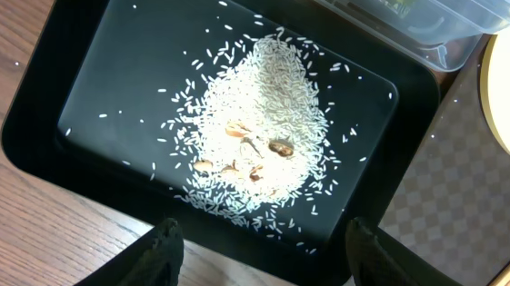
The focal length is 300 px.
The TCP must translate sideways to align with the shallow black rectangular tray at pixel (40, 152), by 16.7 cm to the left.
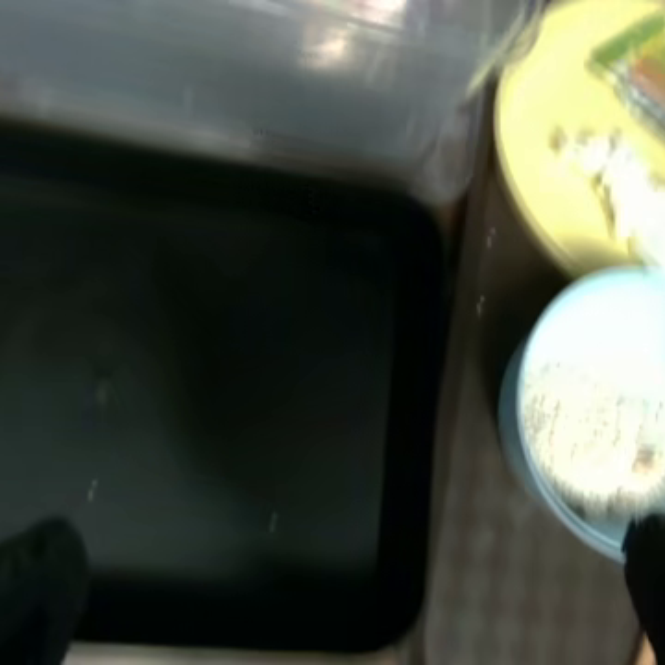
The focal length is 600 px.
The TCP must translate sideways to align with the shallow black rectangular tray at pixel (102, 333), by 10.7 cm to the left.
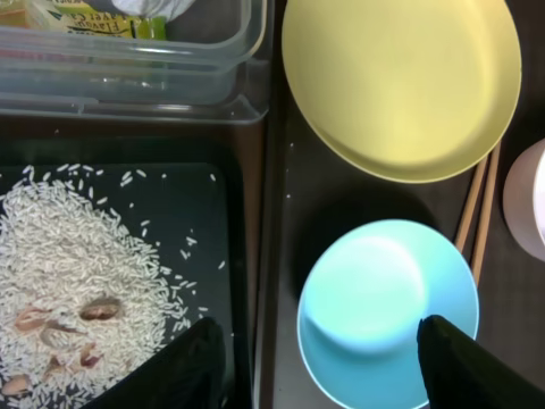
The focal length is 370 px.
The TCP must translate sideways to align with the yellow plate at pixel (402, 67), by 6.4 cm to the right.
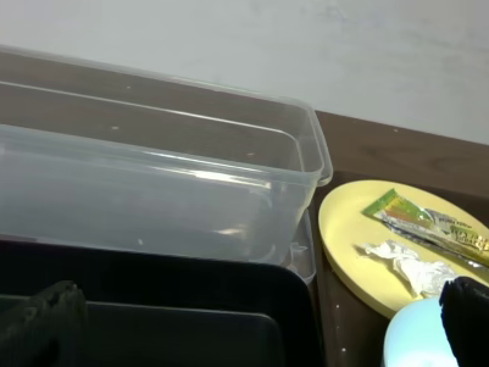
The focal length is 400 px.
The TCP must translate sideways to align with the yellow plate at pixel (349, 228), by 8.4 cm to the right.
